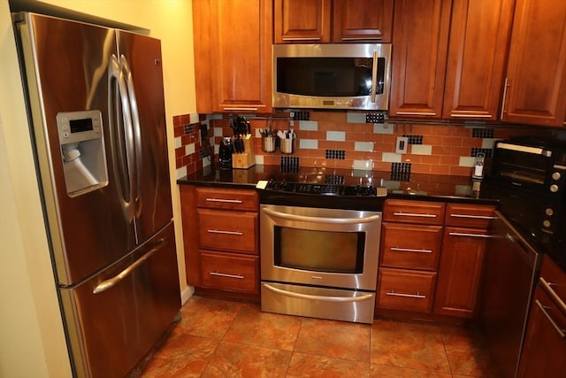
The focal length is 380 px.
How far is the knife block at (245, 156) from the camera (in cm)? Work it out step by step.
Edges: (243, 137), (243, 169)
True size: about 24.1 cm
Size in the image = 169 - 137 = 32 px
Distance = focal length * true size / size in the image = 380 * 24.1 / 32 = 286.2 cm
